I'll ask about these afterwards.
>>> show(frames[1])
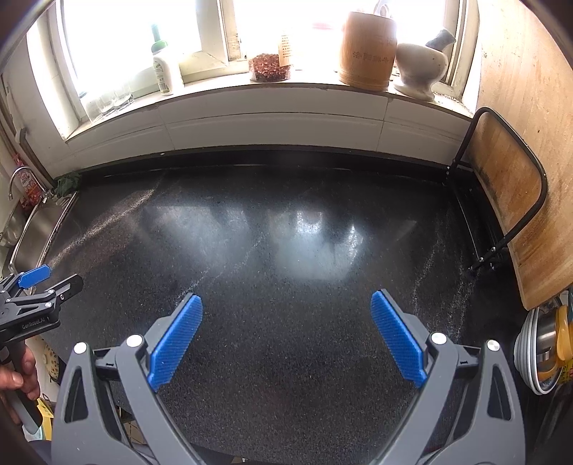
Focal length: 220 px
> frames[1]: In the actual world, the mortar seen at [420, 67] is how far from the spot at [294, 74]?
230 mm
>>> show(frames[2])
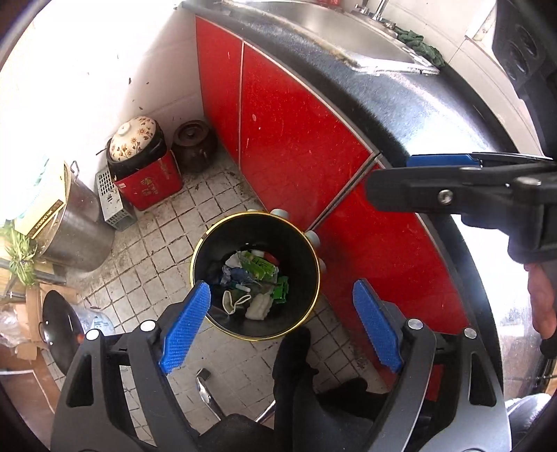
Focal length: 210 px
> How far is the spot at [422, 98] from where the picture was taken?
238 mm
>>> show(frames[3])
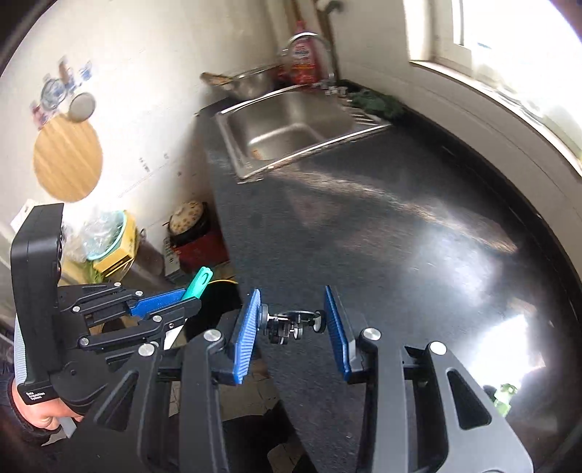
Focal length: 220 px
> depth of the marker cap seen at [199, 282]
190 mm
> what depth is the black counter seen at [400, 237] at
305 mm
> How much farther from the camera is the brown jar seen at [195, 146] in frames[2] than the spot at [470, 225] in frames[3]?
519 mm
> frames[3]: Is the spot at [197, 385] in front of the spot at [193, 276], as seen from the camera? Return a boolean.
true
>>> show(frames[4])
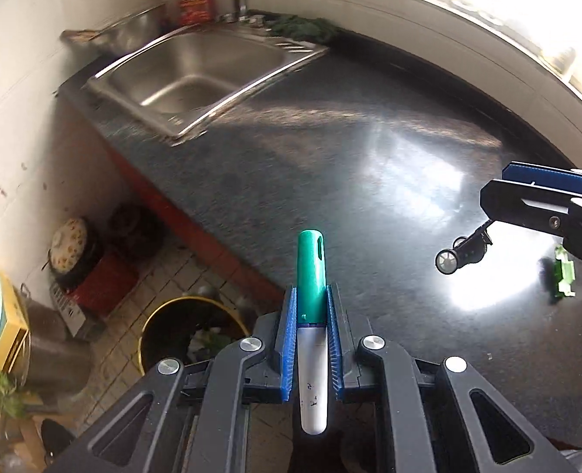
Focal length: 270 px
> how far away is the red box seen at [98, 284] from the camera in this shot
810 mm
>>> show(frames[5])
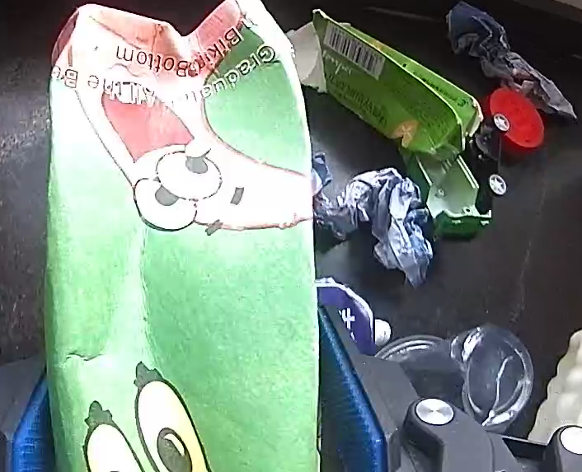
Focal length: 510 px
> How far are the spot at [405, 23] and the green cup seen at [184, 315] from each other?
337 mm
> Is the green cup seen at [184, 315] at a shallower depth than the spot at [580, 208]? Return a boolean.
true
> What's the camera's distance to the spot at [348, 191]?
258 mm
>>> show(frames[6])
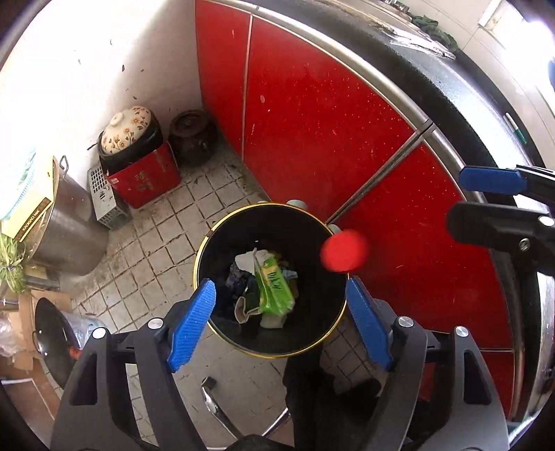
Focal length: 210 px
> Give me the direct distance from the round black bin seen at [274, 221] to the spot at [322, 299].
179 mm
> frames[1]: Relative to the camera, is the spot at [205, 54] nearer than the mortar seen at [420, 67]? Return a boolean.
false
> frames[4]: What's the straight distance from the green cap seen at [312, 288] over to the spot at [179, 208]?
219 mm
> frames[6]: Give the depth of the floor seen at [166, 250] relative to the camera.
771 mm
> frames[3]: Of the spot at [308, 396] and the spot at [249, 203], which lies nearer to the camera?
the spot at [308, 396]
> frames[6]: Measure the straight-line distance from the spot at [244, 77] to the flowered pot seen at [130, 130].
424 mm
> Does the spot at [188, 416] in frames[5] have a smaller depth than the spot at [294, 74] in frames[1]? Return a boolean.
true
